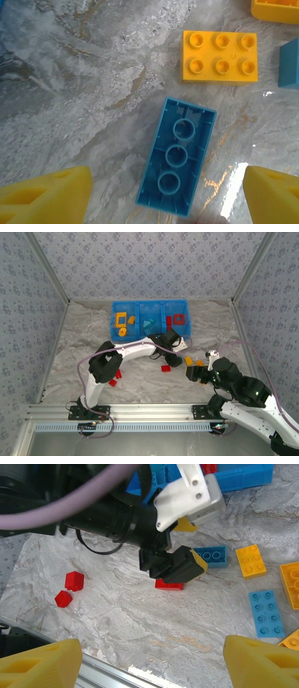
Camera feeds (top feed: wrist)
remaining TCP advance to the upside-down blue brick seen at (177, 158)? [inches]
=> 1in.
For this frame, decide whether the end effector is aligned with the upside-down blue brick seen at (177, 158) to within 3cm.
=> Yes.
